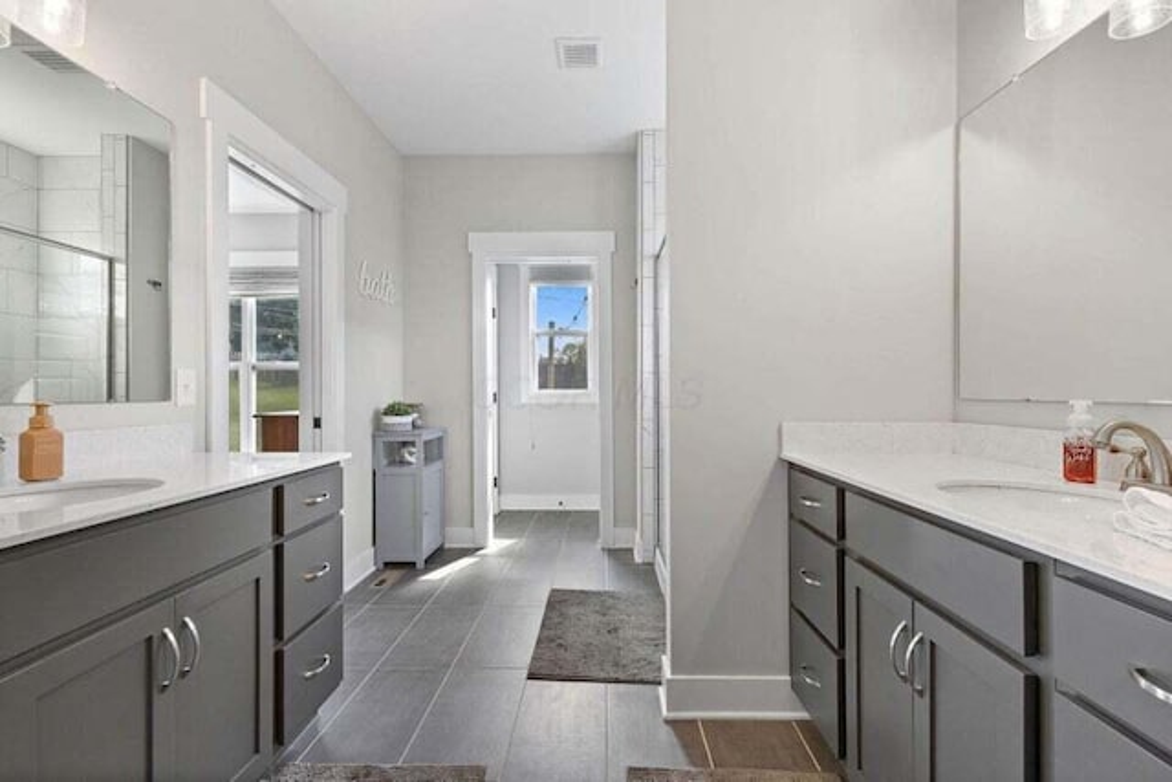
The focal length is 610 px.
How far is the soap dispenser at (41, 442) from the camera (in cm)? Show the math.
Edges: (41, 401), (41, 482)
Physical size ≈ 18.1 cm
Size in the image = 482 - 401 = 81 px
Depth = focal length · physical size / size in the image = 610 · 18.1 / 81 = 136.3 cm
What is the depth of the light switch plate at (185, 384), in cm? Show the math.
Edges: (185, 367), (185, 406)
Physical size ≈ 12.5 cm
Size in the image = 406 - 367 = 39 px
Depth = focal length · physical size / size in the image = 610 · 12.5 / 39 = 195.5 cm
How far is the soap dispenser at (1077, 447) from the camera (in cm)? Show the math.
Edges: (1080, 400), (1079, 483)
Physical size ≈ 19.7 cm
Size in the image = √((1080 - 1079)² + (483 - 400)²) = 83 px
Depth = focal length · physical size / size in the image = 610 · 19.7 / 83 = 144.8 cm
